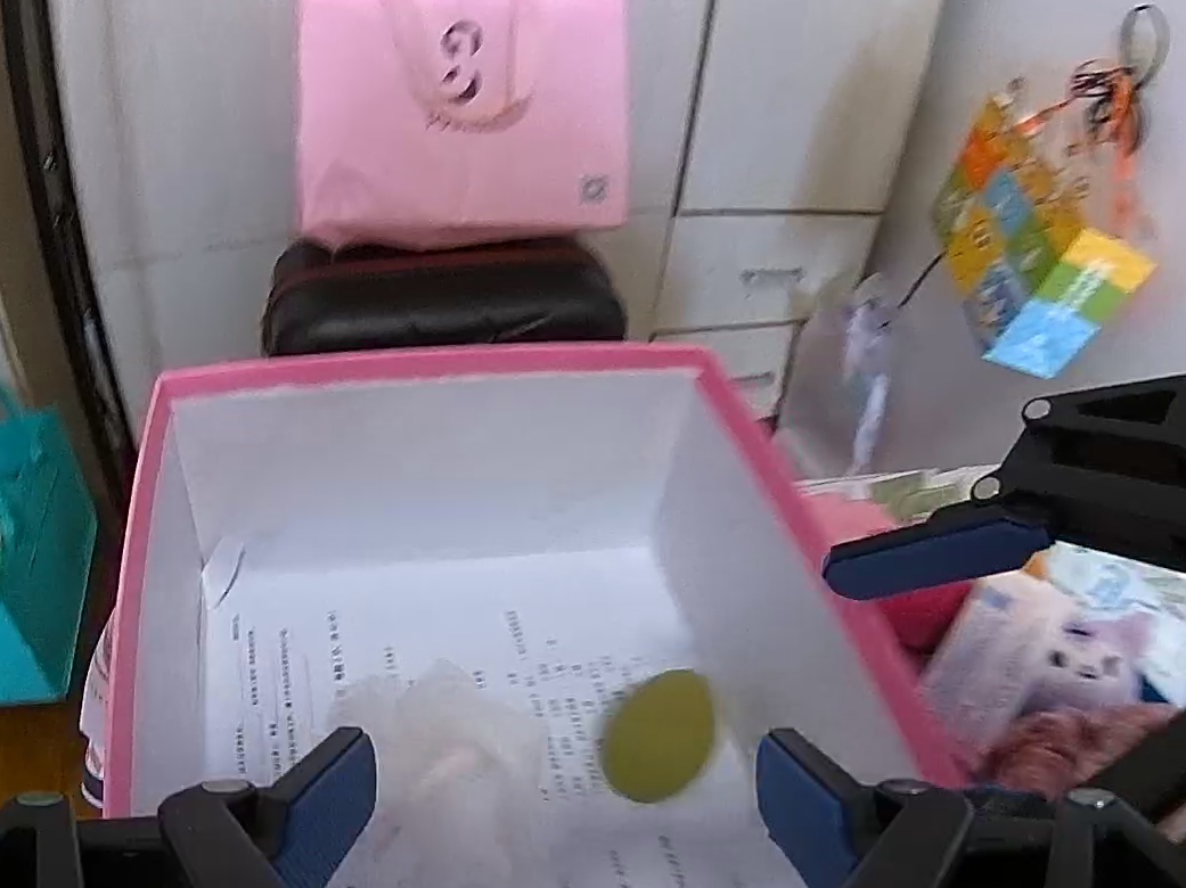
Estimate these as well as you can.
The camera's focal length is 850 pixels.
(1) How wide is the olive-green round sponge where the fingers would close on it?
(A) 8.9 centimetres
(B) 6.3 centimetres
(C) 4.4 centimetres
(D) 12.6 centimetres
Solution: C
(2) Looking at this photo, is the olive-green round sponge or the pink handbag farther from where the picture was taken?
(A) the pink handbag
(B) the olive-green round sponge
Solution: A
